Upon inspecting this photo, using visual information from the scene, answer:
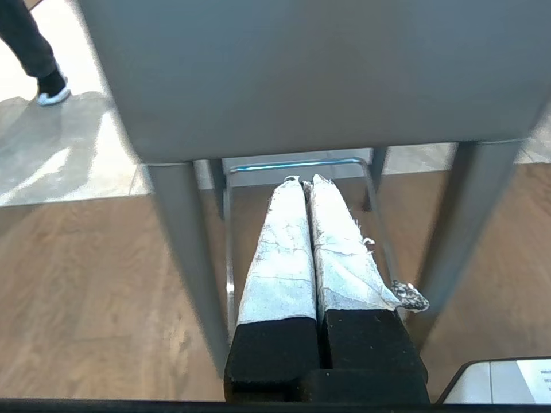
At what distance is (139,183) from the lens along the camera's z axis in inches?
45.00

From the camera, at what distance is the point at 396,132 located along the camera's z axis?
1.078 feet

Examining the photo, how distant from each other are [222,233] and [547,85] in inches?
31.60

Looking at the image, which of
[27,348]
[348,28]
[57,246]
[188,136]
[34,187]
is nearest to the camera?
[348,28]

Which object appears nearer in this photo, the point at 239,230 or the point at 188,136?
the point at 188,136

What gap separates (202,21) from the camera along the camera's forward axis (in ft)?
0.827

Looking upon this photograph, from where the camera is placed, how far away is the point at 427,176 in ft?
3.671

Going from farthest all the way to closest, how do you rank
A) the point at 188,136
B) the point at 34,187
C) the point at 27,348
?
1. the point at 34,187
2. the point at 27,348
3. the point at 188,136

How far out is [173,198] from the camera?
37.8 cm

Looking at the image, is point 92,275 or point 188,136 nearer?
point 188,136

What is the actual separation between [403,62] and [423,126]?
0.068 m

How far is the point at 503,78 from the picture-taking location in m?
0.295

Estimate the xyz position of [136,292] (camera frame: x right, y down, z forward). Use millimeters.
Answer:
(-332, 206, 882)

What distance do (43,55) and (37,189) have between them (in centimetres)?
61.0

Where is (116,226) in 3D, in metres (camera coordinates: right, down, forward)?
(-0.441, 0.055, 1.029)

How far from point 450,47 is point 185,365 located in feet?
2.401

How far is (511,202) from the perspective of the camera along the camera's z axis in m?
1.030

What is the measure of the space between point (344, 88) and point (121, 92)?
17.3 cm

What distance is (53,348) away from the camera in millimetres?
795

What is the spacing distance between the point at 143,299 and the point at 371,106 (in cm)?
74.7

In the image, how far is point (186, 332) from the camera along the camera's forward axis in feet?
2.664

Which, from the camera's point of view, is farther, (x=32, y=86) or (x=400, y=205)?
(x=32, y=86)

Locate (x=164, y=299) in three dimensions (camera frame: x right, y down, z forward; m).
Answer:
(-0.259, 0.218, 0.865)
